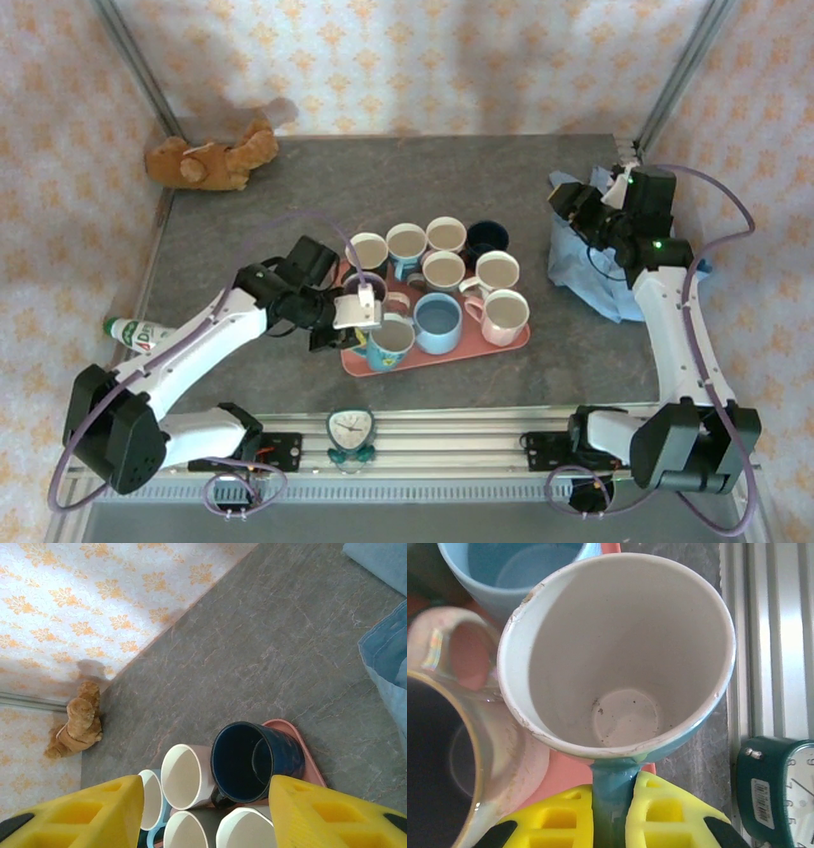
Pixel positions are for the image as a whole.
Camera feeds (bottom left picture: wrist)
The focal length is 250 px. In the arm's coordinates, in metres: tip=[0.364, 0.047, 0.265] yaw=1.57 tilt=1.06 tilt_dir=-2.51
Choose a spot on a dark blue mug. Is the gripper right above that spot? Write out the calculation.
Dark blue mug: pixel (254, 759)
Spot straight below the gripper: (379, 780)
Gap right in the picture ≈ -0.141 m
Gap up in the picture ≈ 0.028 m
Picture right, in the arm's axes = (cos(yaw), sin(yaw)) = (cos(1.57), sin(1.57)) = (0.001, 1.000)
Picture up, in the arm's axes = (-sin(yaw), cos(yaw)) = (-1.000, 0.001)
Move = gap right * picture right + gap up * picture up = -0.141 * (0.001, 1.000) + 0.028 * (-1.000, 0.001) = (-0.028, -0.141) m
Goal = tip + move = (0.364, 0.047) + (-0.028, -0.141) = (0.336, -0.094) m
Length of the move = sqrt((-0.028)^2 + (-0.141)^2) = 0.144 m
Lined up (within 0.02 m)? 0.144 >= 0.02, so no
